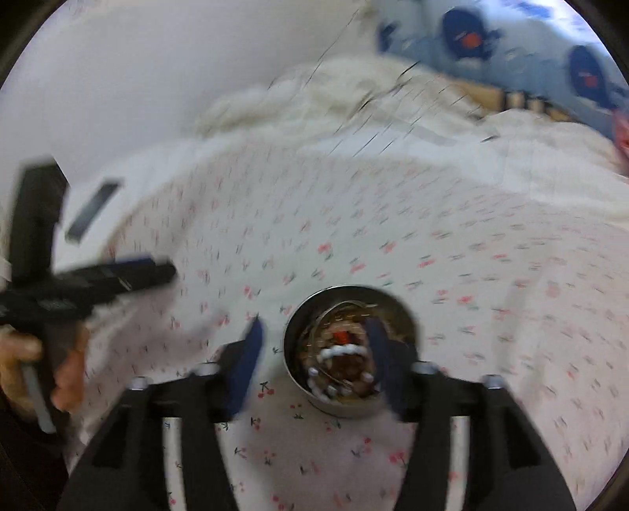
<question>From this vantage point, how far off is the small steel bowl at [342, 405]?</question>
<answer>4.9 inches</answer>
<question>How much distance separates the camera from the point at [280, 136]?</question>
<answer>19.9 inches</answer>
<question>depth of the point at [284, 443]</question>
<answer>5.4 inches</answer>
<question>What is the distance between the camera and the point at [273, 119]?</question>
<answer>21.1 inches</answer>
